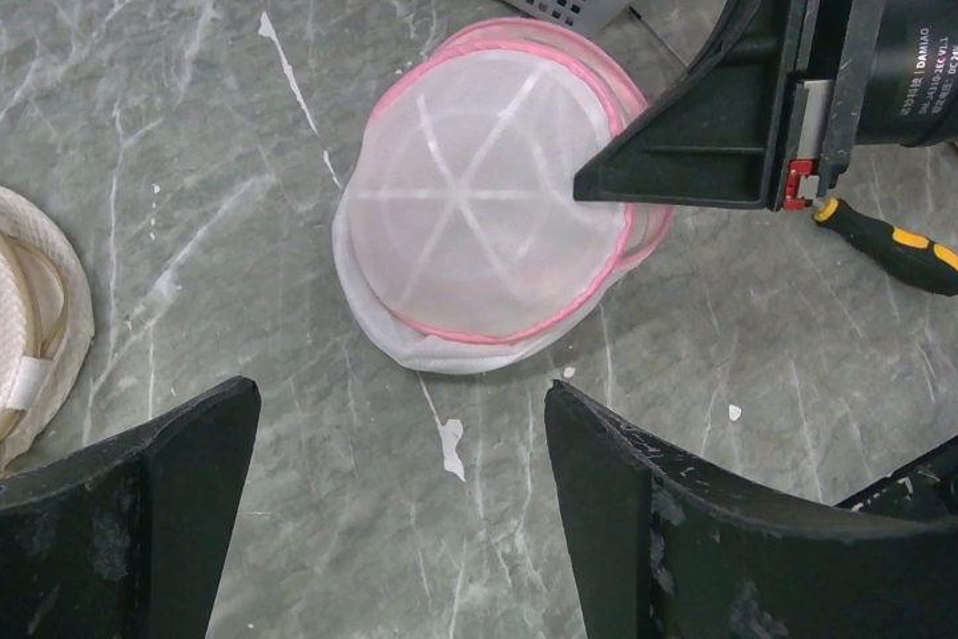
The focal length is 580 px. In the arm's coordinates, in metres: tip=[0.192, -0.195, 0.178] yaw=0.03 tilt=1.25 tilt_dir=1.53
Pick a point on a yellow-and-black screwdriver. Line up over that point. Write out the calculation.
Yellow-and-black screwdriver: pixel (920, 262)
Where the gripper would land: (351, 463)
Error right in the picture ≈ 0.363 m
Error up in the picture ≈ 0.134 m
Picture right, in the arm's axes = (cos(yaw), sin(yaw)) = (cos(0.03), sin(0.03)) = (1.000, 0.030)
Picture up, in the arm's axes = (-sin(yaw), cos(yaw)) = (-0.030, 1.000)
Move = error right × picture right + error up × picture up = 0.363 × (1.000, 0.030) + 0.134 × (-0.030, 1.000) = (0.359, 0.145) m
Goal = tip + move = (0.192, -0.195) + (0.359, 0.145) = (0.551, -0.050) m
Distance to move = √(0.359² + 0.145²) = 0.387 m
Lined up before the move (within 0.02 m)? 0.387 ≥ 0.02, so no
